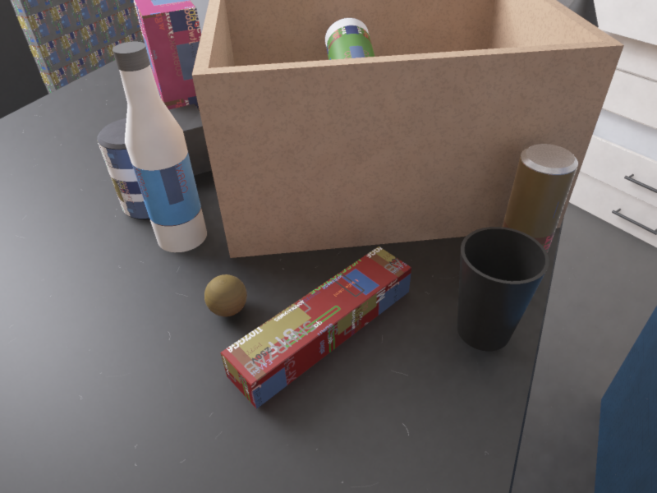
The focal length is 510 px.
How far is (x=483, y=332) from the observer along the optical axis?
466 millimetres

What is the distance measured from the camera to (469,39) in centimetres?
74.7

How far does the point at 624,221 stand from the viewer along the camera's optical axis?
1796 millimetres

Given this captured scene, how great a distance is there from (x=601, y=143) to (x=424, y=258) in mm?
1446

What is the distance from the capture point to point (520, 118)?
515 millimetres

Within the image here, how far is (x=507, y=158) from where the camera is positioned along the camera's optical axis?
0.545 m

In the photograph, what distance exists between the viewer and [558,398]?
4.357ft

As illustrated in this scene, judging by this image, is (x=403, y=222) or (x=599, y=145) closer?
(x=403, y=222)

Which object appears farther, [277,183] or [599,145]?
[599,145]

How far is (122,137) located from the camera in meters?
0.594

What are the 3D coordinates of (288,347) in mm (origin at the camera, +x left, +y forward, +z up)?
(35, 449, -90)

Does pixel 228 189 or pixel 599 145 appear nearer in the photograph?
pixel 228 189

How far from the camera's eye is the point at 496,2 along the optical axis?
71.1cm

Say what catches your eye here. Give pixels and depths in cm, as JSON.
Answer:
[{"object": "box", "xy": [314, 325], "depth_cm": 46.7}, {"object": "cup", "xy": [493, 297], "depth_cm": 42.8}, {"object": "can", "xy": [540, 191], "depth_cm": 49.4}, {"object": "bottle", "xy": [158, 155], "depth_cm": 52.0}]

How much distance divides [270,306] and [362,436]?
17.3 cm

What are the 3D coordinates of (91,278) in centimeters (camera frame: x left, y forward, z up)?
(26.8, 57.5, -3.7)

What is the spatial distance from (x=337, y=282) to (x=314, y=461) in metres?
0.170

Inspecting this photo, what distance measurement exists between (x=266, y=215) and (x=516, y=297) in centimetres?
27.4
